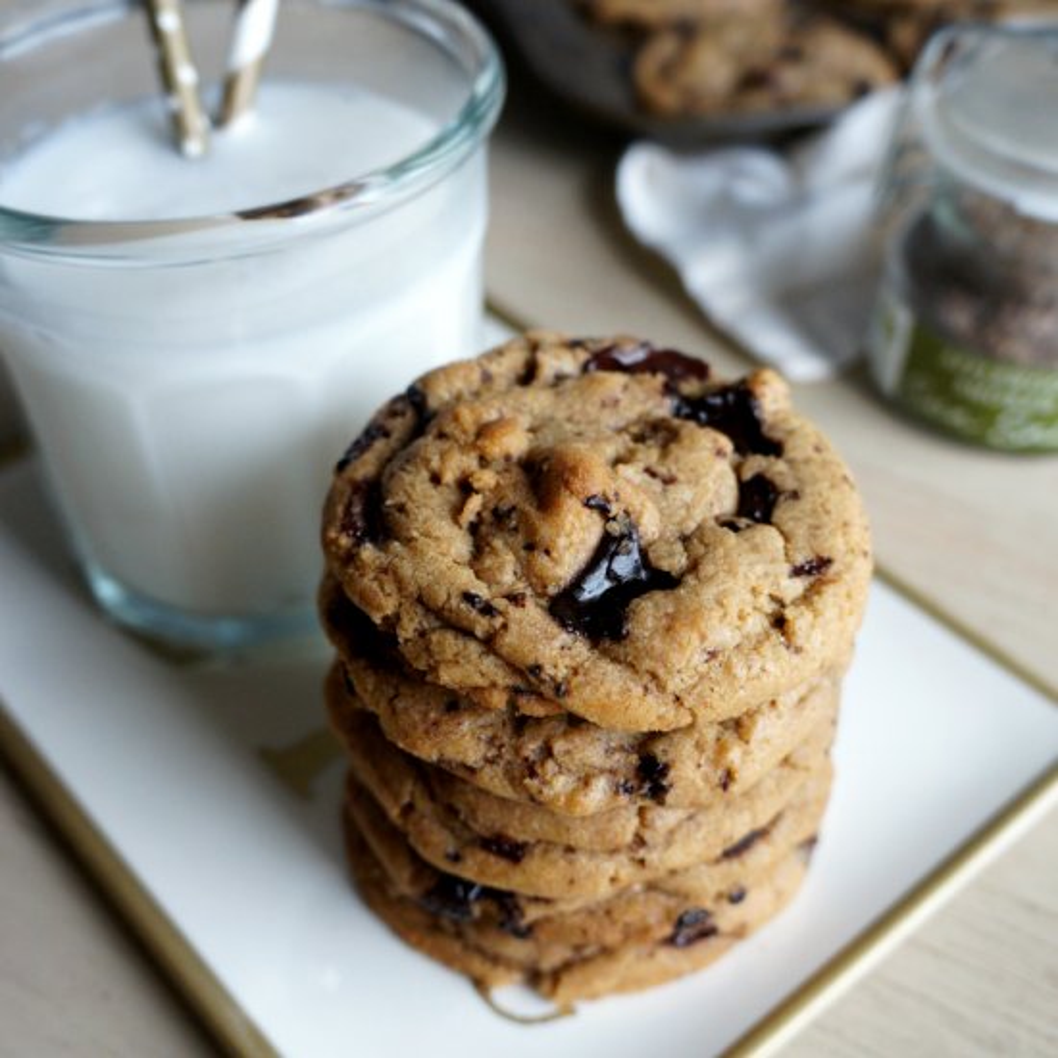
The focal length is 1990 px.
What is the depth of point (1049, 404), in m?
0.401
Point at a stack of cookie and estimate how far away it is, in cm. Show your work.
Pixel: (587, 656)
Opposite edges: (558, 997), (616, 339)
Apparent size = sqrt((616 - 558)**2 + (997 - 339)**2) = 661 px
Actual size ~ 9.5 cm
Distance from the camera = focal length * actual size / apparent size = 1990 * 9.5 / 661 = 28.6 cm
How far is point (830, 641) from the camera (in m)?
0.277
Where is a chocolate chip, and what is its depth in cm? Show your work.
Pixel: (608, 587)
Opposite edges: (568, 629), (641, 549)
Apparent size = sqrt((641 - 568)**2 + (629 - 549)**2) = 108 px
Actual size ~ 1.5 cm
Distance from the camera = focal length * actual size / apparent size = 1990 * 1.5 / 108 = 27.6 cm
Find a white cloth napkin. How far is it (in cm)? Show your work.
Pixel: (772, 235)
Opposite edges: (622, 162), (876, 281)
Apparent size = sqrt((876 - 622)**2 + (281 - 162)**2) = 280 px
Actual size ~ 6.7 cm
Distance from the camera = focal length * actual size / apparent size = 1990 * 6.7 / 280 = 47.6 cm
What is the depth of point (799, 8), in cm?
47.5
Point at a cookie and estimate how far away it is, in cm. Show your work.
Pixel: (601, 533)
Opposite edges: (327, 499), (866, 568)
Apparent size = sqrt((866 - 327)**2 + (568 - 499)**2) = 543 px
Actual size ~ 7.7 cm
Distance from the camera = focal length * actual size / apparent size = 1990 * 7.7 / 543 = 28.2 cm
